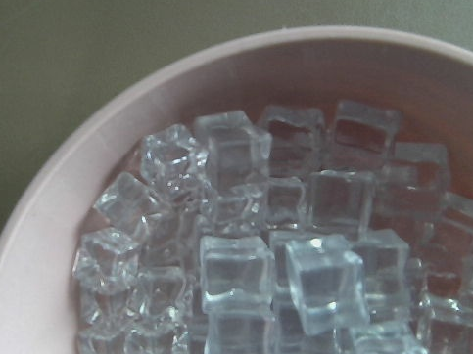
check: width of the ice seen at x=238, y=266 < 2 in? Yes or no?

yes

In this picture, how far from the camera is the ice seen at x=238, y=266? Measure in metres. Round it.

0.16 m

